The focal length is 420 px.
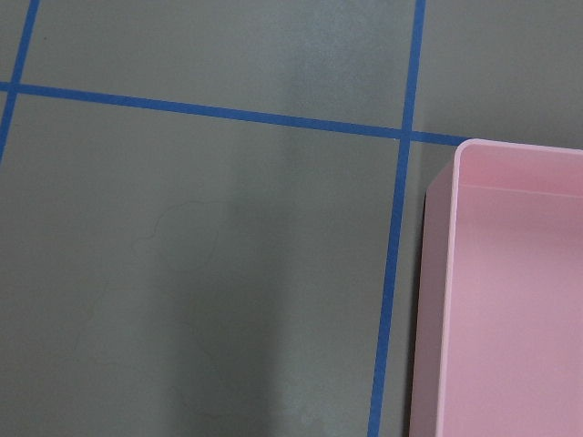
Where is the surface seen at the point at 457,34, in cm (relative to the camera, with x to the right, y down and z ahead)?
(16.7, -18.5, 42.5)

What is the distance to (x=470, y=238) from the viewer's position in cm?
39.9

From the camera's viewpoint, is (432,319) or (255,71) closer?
(432,319)

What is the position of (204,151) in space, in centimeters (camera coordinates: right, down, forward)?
(-8.8, -6.5, 41.8)

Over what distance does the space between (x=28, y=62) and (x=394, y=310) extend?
44.7 centimetres

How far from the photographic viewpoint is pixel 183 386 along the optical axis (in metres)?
0.392

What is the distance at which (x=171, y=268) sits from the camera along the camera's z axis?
0.406m

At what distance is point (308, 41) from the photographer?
1.405 ft

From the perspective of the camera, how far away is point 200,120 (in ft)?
1.386

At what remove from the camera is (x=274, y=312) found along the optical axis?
39.8 cm

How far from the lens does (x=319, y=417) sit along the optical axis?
385 mm

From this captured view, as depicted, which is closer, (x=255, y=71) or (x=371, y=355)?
(x=371, y=355)

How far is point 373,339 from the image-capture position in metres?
0.392

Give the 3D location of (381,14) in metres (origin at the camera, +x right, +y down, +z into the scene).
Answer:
(0.090, -0.207, 0.429)

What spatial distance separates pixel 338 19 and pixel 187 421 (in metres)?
0.418

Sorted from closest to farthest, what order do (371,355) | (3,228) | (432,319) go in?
(432,319)
(371,355)
(3,228)

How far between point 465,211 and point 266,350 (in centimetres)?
22.9

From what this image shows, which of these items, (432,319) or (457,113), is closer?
(432,319)

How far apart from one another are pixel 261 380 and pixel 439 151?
276 mm

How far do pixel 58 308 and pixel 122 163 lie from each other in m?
0.152

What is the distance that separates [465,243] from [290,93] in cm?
22.4

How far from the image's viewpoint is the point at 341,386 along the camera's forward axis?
38.8 cm

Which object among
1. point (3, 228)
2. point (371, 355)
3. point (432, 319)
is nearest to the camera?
point (432, 319)
